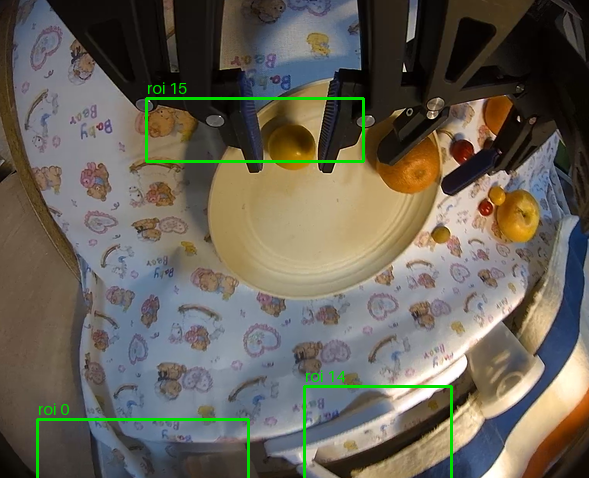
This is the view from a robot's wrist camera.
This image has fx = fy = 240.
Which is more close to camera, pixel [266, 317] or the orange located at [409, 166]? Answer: The orange located at [409, 166]
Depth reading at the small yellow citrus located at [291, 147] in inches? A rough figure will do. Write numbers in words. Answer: Five inches
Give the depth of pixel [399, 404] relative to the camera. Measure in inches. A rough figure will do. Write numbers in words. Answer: Eight inches
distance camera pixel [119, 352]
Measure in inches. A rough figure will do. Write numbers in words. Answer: Seven inches
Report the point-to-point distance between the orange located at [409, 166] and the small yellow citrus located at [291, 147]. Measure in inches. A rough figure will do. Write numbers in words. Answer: Three inches
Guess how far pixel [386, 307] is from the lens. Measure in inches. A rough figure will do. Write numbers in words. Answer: Nine inches
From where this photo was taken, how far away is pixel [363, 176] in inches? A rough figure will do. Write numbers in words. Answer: Seven inches
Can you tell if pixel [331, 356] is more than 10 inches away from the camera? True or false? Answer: False
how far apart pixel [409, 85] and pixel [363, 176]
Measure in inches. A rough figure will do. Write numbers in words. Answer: Five inches
